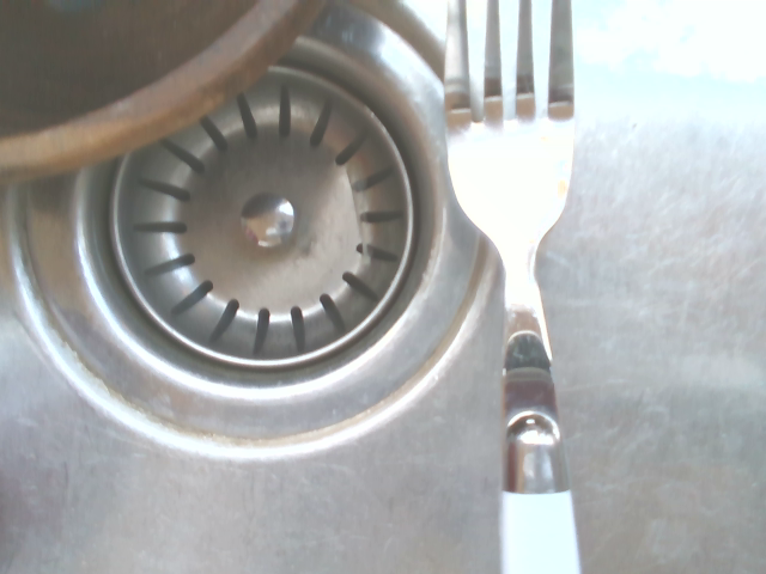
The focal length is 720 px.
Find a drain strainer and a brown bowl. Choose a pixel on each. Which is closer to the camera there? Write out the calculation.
Drain strainer: pixel (267, 221), depth ≈ 19.7 cm
Brown bowl: pixel (119, 71), depth ≈ 15.6 cm
Depths: 15.6 < 19.7
Answer: brown bowl
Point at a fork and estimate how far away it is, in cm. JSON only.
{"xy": [508, 178], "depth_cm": 14.9}
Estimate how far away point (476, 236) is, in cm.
17.6
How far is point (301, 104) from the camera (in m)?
0.19
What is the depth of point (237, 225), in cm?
19.7
